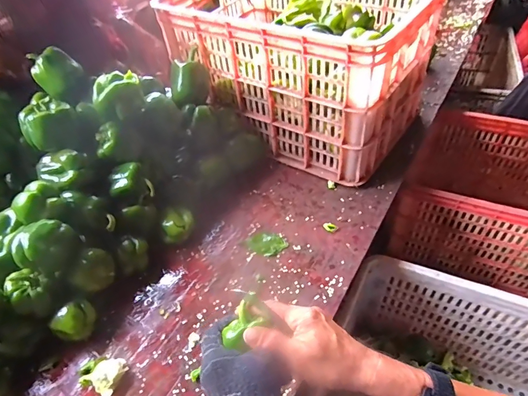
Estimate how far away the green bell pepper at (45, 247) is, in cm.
55.2
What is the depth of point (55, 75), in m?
0.606
